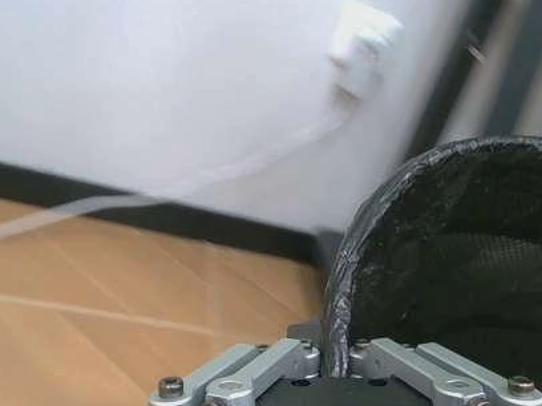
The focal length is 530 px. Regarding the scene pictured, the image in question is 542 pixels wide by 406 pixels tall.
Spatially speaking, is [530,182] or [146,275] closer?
[530,182]

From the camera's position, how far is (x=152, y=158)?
82.8cm

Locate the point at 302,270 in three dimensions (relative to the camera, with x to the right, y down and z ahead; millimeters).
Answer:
(55, 117, 913)

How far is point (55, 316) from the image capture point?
62.7 centimetres

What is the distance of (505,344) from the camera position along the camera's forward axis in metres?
0.27

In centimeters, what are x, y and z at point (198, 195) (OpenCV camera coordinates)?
(-11.7, -1.2, 86.3)

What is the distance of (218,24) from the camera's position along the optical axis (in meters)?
0.76

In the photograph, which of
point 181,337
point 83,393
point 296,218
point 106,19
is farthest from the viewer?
point 296,218

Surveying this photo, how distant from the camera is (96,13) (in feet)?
2.40

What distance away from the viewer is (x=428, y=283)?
0.26 m

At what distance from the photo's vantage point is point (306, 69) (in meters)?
0.80

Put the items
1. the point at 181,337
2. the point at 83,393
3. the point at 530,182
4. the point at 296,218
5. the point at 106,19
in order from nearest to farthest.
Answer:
the point at 530,182 → the point at 83,393 → the point at 181,337 → the point at 106,19 → the point at 296,218

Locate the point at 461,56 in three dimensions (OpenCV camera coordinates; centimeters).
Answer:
(25.0, -19.3, 67.6)

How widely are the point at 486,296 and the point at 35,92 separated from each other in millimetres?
704

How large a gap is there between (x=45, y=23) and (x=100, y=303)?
1.266 ft

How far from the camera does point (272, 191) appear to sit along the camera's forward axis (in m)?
0.88

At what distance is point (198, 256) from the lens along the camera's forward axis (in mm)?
851

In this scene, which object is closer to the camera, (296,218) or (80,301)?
(80,301)

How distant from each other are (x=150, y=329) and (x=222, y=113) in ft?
1.12

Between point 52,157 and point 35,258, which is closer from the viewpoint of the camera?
point 35,258

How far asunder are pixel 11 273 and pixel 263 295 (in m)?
0.35

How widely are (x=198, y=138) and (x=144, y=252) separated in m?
0.19

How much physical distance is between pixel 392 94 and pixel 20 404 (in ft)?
2.14
